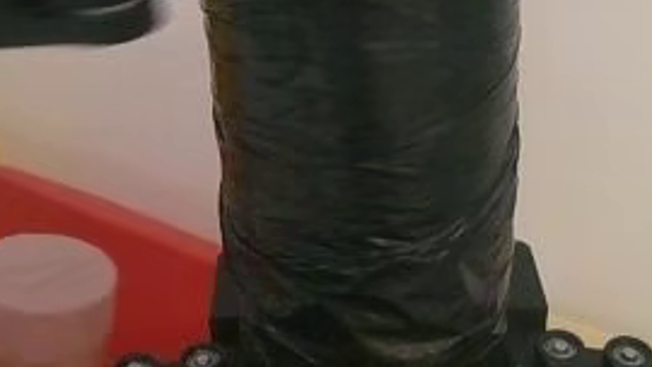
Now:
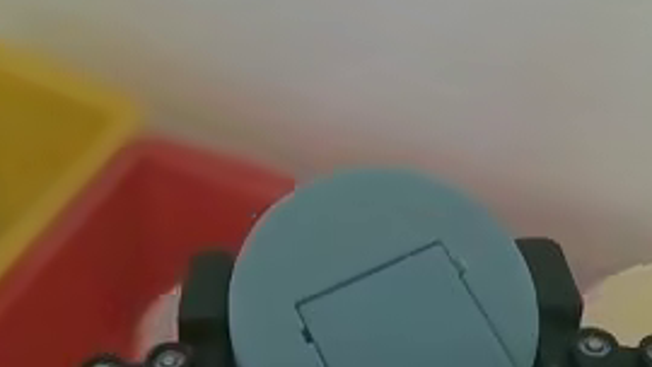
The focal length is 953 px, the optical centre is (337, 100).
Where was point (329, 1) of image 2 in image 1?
[180, 60]
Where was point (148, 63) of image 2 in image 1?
[8, 126]
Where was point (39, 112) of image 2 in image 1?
out of view
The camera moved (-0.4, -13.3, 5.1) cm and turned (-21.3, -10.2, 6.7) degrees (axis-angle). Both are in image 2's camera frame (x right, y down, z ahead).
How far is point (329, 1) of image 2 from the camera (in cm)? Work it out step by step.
Match in image 1: (180, 60)
Lens distortion: small
Corrected for the turn = (180, 60) rotated by (21.3, 10.2, -6.7) degrees = (321, -304)
Disparity in y = -304 - 1 = -305 px
Pixels from centre = -304 - 100 = -404 px
Depth = (focal length × move down - pixels from centre × move ahead) / disparity = (953 × (-13.3) - (-404) × 5.1) / (-305) = (-12674.9 - (-2060.4)) / (-305) = -10614.5 / (-305) = 34.8 cm
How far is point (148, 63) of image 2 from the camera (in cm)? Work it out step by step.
Match in image 1: (8, 126)
Lens distortion: small
Corrected for the turn = (8, 126) rotated by (21.3, 10.2, -6.7) degrees = (162, -205)
Disparity in y = -205 - 63 = -268 px
Pixels from centre = -205 - 100 = -305 px
Depth = (focal length × move down - pixels from centre × move ahead) / disparity = (953 × (-13.3) - (-305) × 5.1) / (-268) = (-12674.9 - (-1555.5)) / (-268) = -11119.4 / (-268) = 41.5 cm
